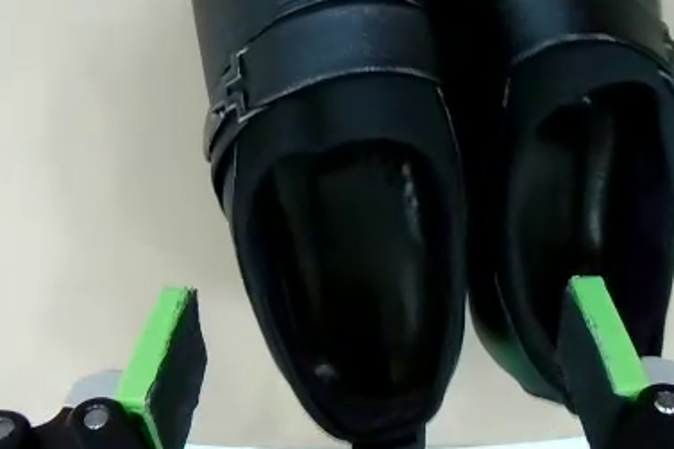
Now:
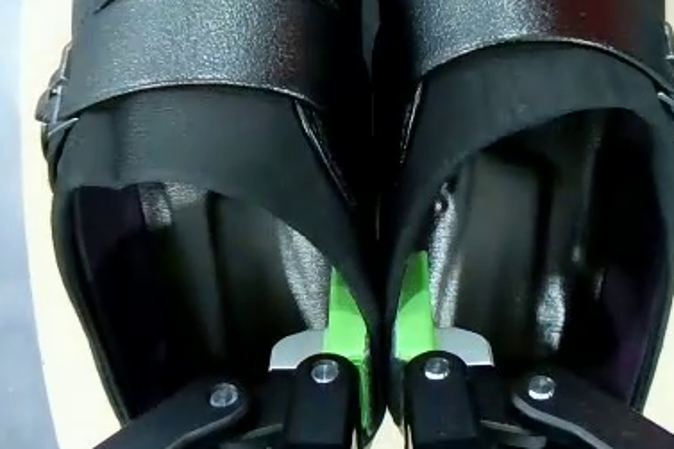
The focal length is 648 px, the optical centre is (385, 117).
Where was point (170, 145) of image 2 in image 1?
moved
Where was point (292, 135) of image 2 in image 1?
moved
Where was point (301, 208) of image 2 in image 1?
moved
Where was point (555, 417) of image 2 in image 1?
on the gripper
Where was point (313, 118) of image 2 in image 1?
moved
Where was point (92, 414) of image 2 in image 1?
out of view
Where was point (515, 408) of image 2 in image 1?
on the gripper
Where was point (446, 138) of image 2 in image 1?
moved
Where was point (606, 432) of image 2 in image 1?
on the gripper
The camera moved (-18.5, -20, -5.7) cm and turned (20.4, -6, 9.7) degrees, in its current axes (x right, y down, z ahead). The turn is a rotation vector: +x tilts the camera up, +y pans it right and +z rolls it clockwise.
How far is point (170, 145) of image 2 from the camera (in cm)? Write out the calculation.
Match in image 1: it moved, so can't triangulate
Estimated depth ≈ 10.8 cm
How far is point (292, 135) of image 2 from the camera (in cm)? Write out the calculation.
Match in image 1: it moved, so can't triangulate
Estimated depth ≈ 11.5 cm
